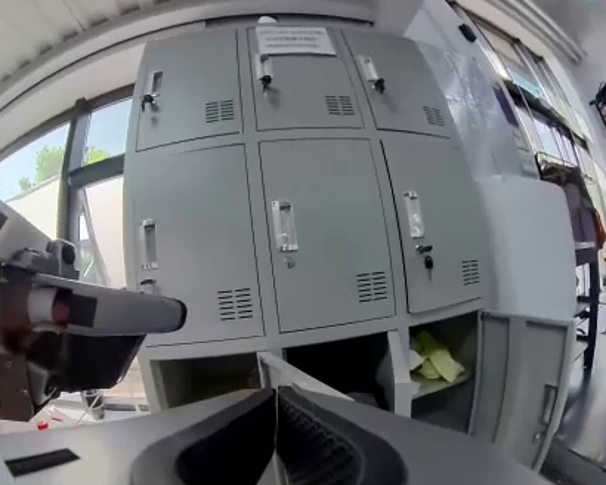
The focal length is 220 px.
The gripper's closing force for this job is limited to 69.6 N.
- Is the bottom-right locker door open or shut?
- Wide open
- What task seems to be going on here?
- Possibly opening or closing lockers
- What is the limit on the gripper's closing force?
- The closing force is limited to 69.6 N.
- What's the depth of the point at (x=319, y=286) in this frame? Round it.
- about 0.45 metres
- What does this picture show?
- A gripper is in front of a bank of grey metal lockers beside a window, with a robot arm or similar device at the left.
